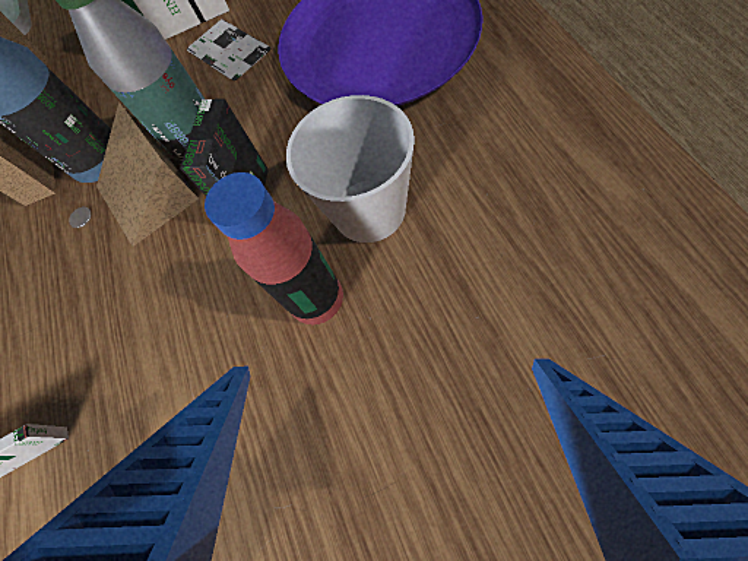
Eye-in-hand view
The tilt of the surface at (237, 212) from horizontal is 0 deg.
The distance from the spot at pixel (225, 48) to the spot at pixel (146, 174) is 0.193 metres.
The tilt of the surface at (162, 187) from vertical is 1 deg.
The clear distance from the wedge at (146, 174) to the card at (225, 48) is 0.098 metres.
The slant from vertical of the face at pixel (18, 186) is 0 deg.
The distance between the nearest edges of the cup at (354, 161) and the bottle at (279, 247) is 0.021 metres.
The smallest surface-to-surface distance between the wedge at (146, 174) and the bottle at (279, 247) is 0.130 metres.
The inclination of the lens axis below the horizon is 66 deg.
